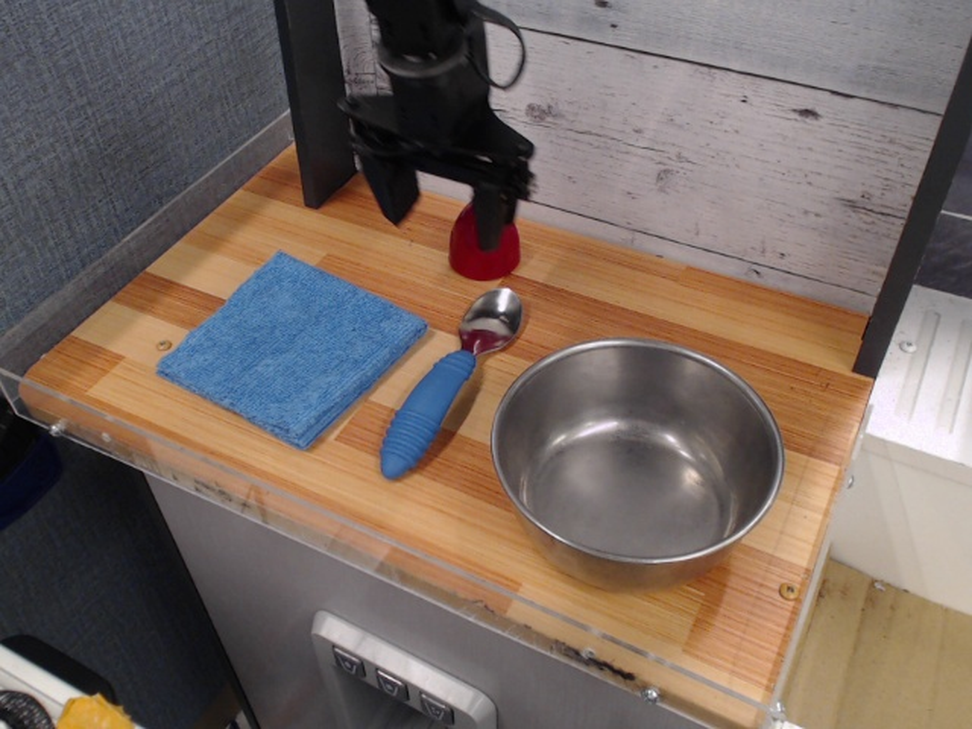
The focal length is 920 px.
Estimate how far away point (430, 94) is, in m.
0.409
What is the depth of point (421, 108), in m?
0.419
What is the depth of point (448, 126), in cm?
42.2
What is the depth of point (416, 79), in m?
0.395
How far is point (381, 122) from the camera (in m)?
0.445
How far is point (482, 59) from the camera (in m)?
0.431
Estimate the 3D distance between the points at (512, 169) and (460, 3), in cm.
8.7
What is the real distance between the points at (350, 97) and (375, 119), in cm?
2.2
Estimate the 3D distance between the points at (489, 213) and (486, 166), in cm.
2.3
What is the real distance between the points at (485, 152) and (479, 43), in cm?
4.9
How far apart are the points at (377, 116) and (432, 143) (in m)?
0.035
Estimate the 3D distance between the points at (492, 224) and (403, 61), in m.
0.092
